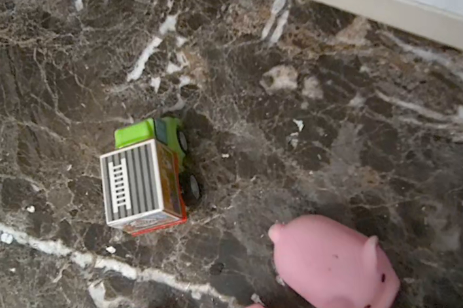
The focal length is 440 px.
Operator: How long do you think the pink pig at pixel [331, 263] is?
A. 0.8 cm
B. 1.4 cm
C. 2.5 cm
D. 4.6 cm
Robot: D. 4.6 cm
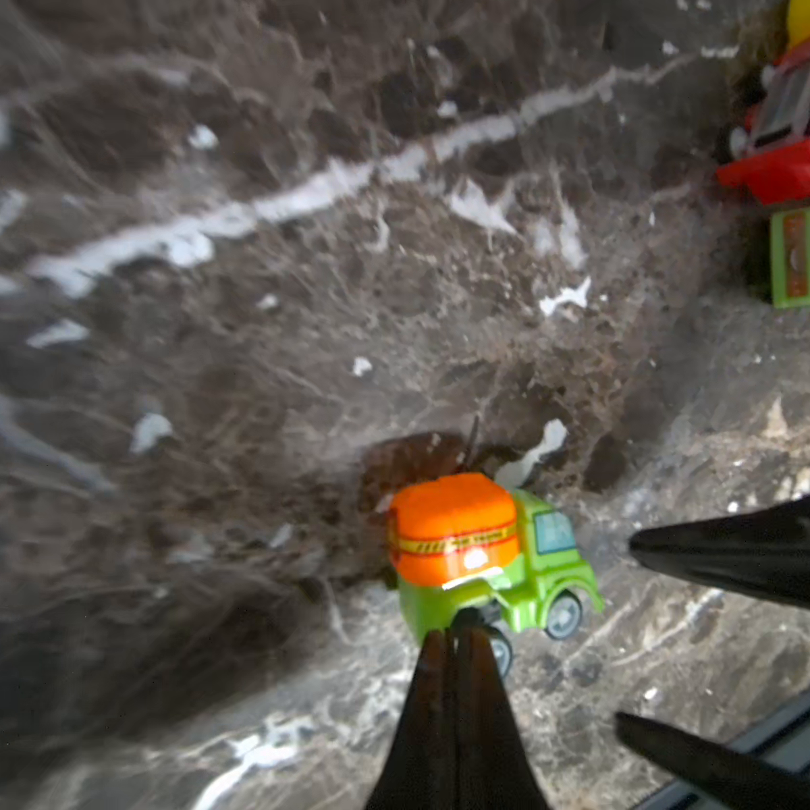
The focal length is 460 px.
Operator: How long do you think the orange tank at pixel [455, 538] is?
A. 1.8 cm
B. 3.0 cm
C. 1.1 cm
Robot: B. 3.0 cm
